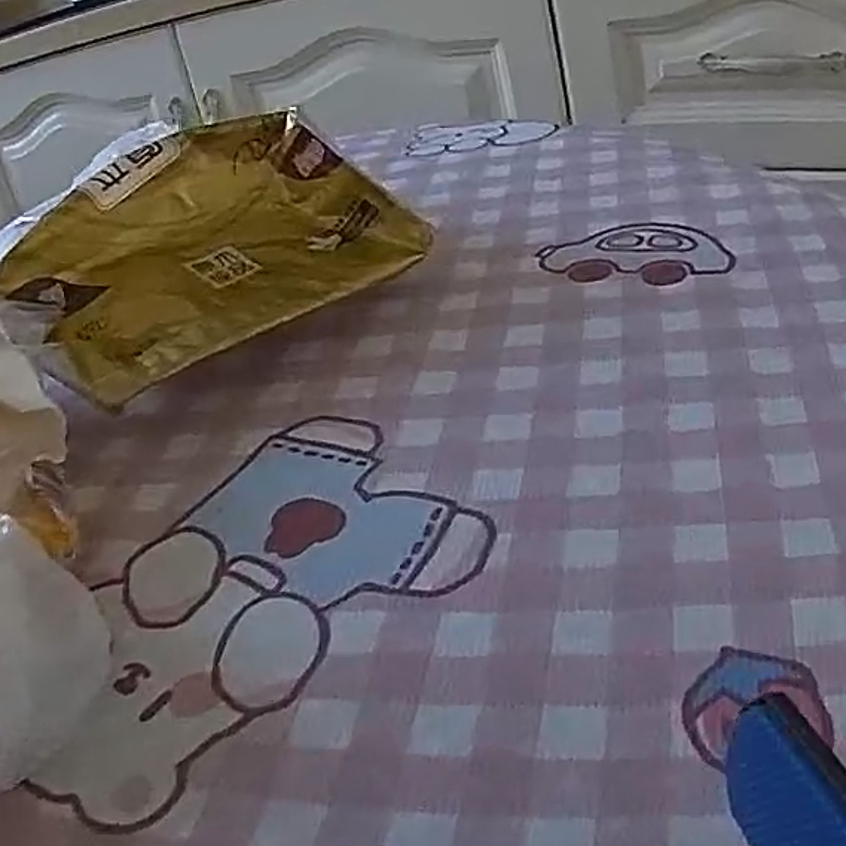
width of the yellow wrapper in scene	13.0 cm
